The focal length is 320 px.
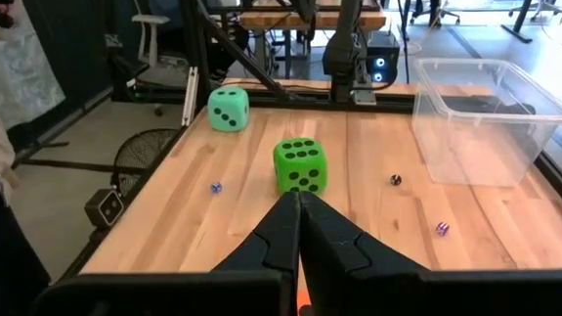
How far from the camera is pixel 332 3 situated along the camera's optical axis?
67.72 inches

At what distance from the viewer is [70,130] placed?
239.5 centimetres

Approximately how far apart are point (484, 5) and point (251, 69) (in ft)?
14.571

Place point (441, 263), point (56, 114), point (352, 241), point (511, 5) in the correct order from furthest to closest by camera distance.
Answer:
point (511, 5), point (56, 114), point (441, 263), point (352, 241)

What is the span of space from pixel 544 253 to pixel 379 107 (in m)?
0.438

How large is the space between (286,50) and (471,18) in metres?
2.827

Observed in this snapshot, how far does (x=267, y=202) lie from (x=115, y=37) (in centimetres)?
59.3

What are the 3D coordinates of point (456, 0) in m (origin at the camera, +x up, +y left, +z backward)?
(1.988, -2.223, -3.988)

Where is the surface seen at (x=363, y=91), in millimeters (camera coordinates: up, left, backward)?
(171, -211, -819)

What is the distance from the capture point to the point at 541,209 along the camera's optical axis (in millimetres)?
514

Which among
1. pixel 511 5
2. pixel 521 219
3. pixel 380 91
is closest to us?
pixel 521 219

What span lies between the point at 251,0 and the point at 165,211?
65.52 inches

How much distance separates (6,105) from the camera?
79.64 inches

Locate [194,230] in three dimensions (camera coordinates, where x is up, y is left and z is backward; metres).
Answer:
(-0.114, 0.137, -0.498)

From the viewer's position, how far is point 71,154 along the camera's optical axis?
2.127m

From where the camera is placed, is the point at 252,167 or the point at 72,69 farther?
the point at 72,69

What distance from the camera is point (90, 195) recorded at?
70.21 inches

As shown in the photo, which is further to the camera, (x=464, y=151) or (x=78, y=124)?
(x=78, y=124)

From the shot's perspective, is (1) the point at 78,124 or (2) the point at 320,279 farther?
(1) the point at 78,124

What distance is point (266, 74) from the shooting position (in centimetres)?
77.9

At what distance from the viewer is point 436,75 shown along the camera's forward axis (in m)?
0.656

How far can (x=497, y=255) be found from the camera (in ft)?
1.468

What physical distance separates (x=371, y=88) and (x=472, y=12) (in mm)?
4193
